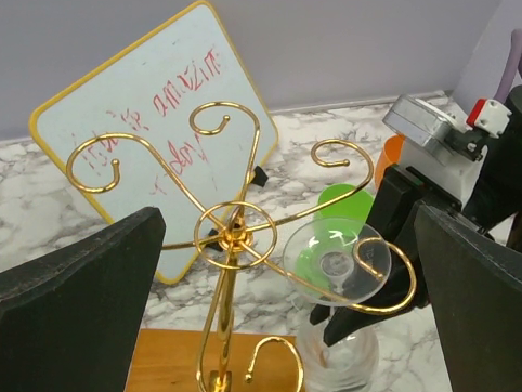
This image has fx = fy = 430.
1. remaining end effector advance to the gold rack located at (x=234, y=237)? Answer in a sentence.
Along where the gripper points, the separation between its tips and the gold rack located at (x=234, y=237) is 6.6 cm.
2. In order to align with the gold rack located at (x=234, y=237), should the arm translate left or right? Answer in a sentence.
Horizontally, the gold rack located at (x=234, y=237) is offset from the gripper to the left.
